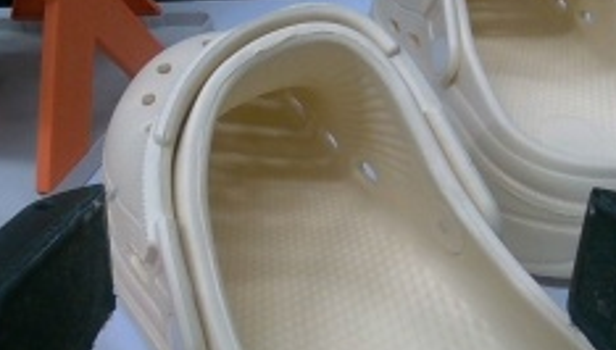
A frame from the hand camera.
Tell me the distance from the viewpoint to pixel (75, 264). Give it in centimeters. It's about 8.2 cm away.
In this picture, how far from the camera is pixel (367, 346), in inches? Maybe 6.3 in.
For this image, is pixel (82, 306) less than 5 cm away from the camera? No
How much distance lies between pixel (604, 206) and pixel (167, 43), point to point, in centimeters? They're about 37.6 cm apart.
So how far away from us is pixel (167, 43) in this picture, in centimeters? I'd say 42.0 cm.
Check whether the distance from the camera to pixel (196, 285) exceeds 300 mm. No
